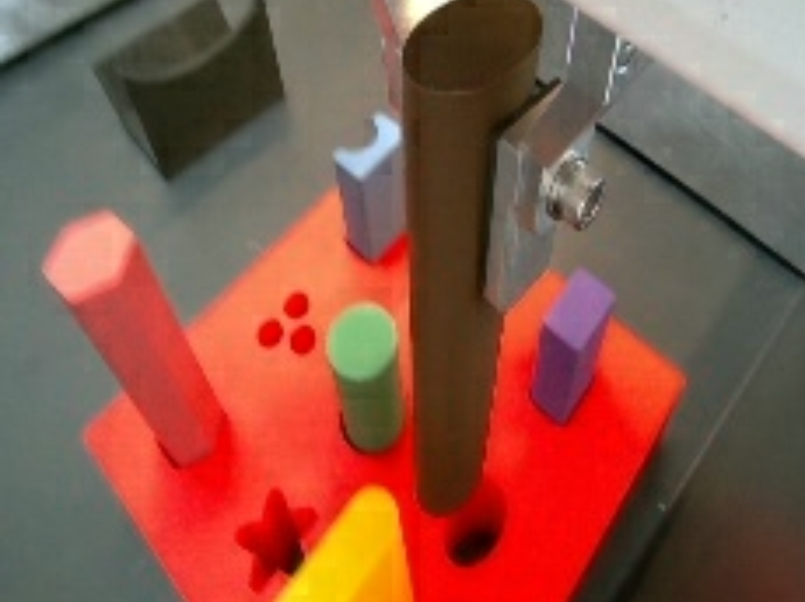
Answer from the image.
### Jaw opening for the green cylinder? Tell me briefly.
Roughly 27 millimetres.

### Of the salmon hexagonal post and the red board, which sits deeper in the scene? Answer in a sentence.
The red board is the more distant one.

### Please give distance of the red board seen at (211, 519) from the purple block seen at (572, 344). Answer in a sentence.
It's about 182 millimetres.

